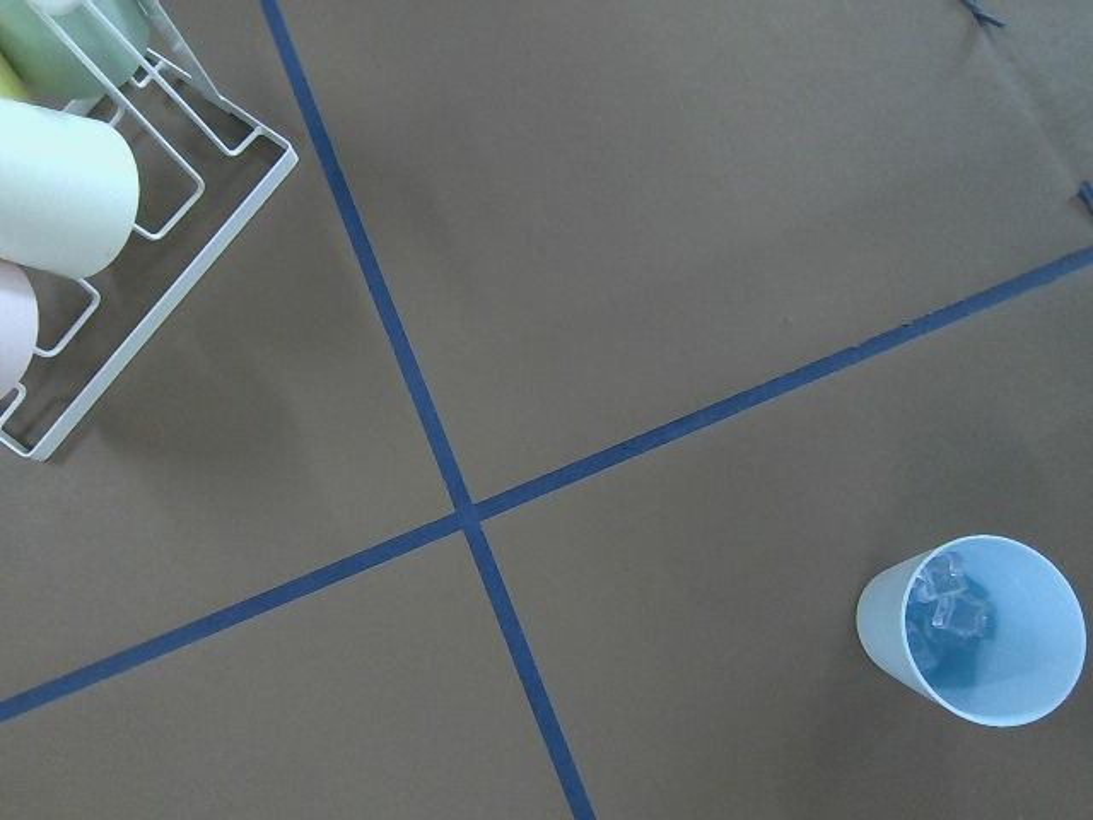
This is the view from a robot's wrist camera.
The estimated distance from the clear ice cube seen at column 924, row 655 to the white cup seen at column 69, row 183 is 17.9 inches.
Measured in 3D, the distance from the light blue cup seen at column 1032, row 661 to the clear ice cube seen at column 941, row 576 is 2.0 inches.
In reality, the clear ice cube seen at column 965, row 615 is 1.0 inches wide.
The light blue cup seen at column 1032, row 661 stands 3.0 inches high.
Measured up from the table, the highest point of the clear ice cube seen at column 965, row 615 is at 1.1 inches.
